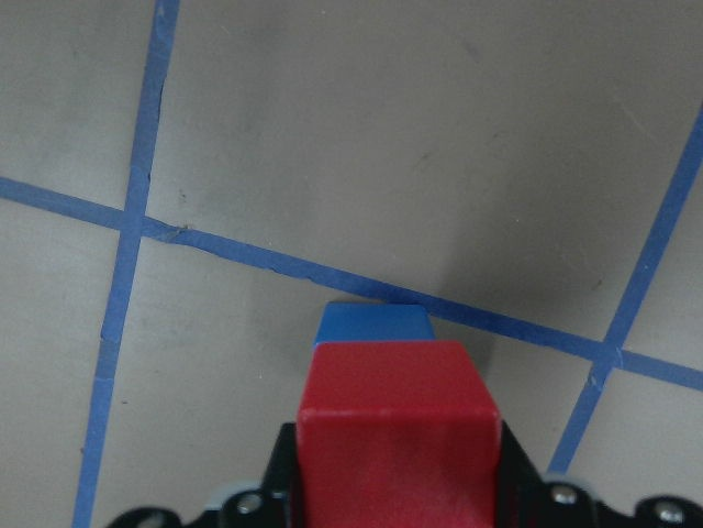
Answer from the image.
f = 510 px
In this picture, how far from the camera is the spot at 677,77? A rough figure will do.
218 millimetres

Checking: how far is the red block at 397,435 from my camera right now? A rough figure will do.
128 millimetres

how far away is the red block at 397,435 from the spot at 570,200
A rough figure will do.
154 millimetres

Let me know the depth of the blue block at 371,326. A rough figure will do.
218 millimetres

How far is the blue block at 371,326 to the spot at 415,182? A rough figure will do.
69 millimetres

What depth does the camera see the spot at 570,200 at? A rough figure will do.
232 millimetres

